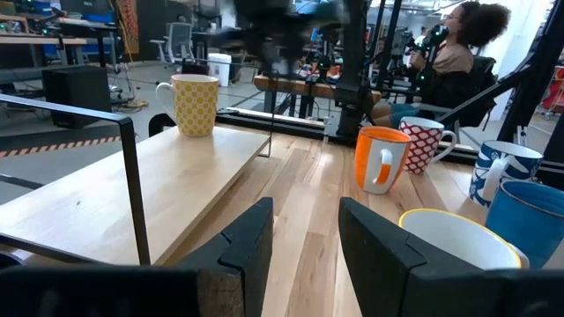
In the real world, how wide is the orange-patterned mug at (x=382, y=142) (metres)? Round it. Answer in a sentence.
To fit around the orange-patterned mug at (x=382, y=142), the fingers should spread 0.08 m.
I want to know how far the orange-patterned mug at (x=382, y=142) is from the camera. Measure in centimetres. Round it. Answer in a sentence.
The depth of the orange-patterned mug at (x=382, y=142) is 45 cm.
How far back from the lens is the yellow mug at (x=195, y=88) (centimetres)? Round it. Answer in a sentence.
From the viewpoint of this photo, the yellow mug at (x=195, y=88) is 50 cm away.
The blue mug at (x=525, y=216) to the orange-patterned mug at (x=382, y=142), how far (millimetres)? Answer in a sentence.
The distance of the blue mug at (x=525, y=216) from the orange-patterned mug at (x=382, y=142) is about 202 mm.
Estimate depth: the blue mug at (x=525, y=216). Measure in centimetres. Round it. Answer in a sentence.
The camera sees the blue mug at (x=525, y=216) at a depth of 30 cm.
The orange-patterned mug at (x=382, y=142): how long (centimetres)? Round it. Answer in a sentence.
Lengthwise, the orange-patterned mug at (x=382, y=142) comes in at around 12 cm.
